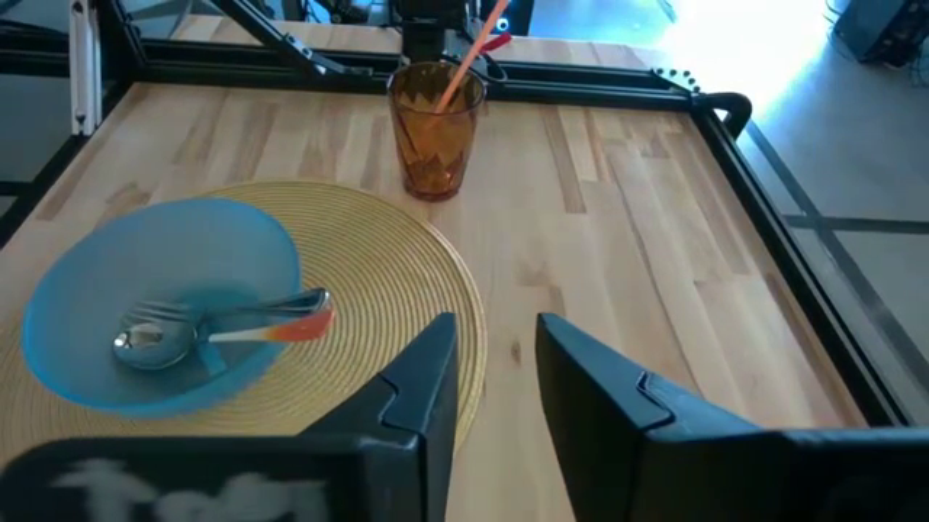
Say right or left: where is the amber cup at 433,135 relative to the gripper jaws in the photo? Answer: left
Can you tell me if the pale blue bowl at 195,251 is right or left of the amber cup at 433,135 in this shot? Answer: left
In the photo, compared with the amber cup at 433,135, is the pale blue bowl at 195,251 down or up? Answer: down
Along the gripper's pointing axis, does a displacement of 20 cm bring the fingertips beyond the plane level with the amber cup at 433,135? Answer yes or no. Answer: no
